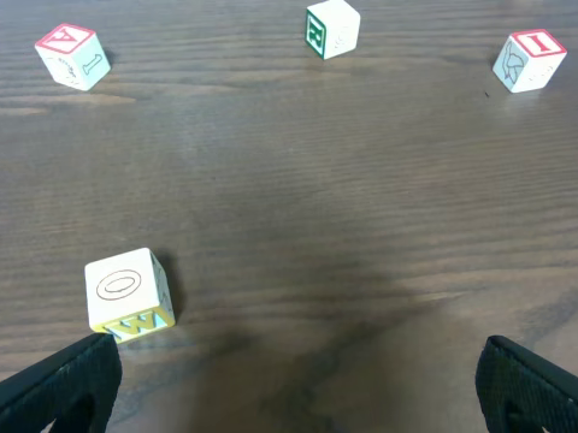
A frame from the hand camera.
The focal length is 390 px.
Input: what depth is the spot at pixel (391, 25) at
Output: 13.1 inches
Input: Now determine: the spot at pixel (114, 361) or the spot at pixel (544, 123), which is farther from the camera?
Output: the spot at pixel (544, 123)
Input: Let me know the depth of the spot at pixel (532, 337).
Output: 7.5 inches
Input: camera to the spot at pixel (93, 143) distance pls
Output: 10.2 inches
Input: depth of the spot at pixel (562, 239)
Output: 8.6 inches
